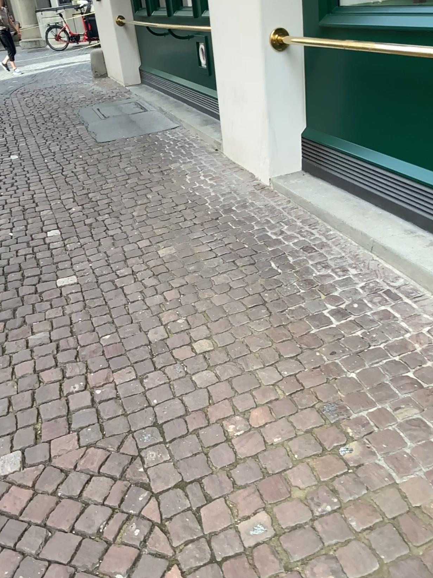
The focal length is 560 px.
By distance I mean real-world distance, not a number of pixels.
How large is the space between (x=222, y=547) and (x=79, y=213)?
9.99 ft

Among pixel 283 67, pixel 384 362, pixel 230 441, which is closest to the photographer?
pixel 230 441

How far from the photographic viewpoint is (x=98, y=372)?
2507 millimetres

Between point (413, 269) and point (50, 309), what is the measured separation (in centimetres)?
189

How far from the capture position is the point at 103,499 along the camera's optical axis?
1.88 metres

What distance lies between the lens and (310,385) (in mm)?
2224

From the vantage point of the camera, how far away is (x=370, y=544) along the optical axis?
5.25 feet

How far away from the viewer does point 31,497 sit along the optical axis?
1.93 meters

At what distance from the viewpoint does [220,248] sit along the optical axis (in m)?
3.41

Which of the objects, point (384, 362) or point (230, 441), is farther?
point (384, 362)

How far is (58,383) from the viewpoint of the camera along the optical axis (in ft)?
8.11

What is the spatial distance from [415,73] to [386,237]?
2.75 ft

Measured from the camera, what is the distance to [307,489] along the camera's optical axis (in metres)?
1.80

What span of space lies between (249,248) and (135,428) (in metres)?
1.51

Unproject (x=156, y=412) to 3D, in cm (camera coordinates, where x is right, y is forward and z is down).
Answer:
(-24, 224, 49)

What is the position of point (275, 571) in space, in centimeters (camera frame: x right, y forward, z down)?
(17, 158, 79)

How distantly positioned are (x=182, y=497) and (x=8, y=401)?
965 mm

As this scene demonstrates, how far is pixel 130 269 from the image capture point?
3.33 metres

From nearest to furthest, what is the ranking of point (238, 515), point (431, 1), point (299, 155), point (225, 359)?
point (238, 515) → point (225, 359) → point (431, 1) → point (299, 155)

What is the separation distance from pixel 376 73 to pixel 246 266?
129 centimetres

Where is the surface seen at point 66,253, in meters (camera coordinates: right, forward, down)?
(-0.97, 3.65, -0.23)

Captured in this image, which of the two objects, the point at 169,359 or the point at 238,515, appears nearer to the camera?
the point at 238,515

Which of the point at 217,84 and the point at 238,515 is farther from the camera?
the point at 217,84
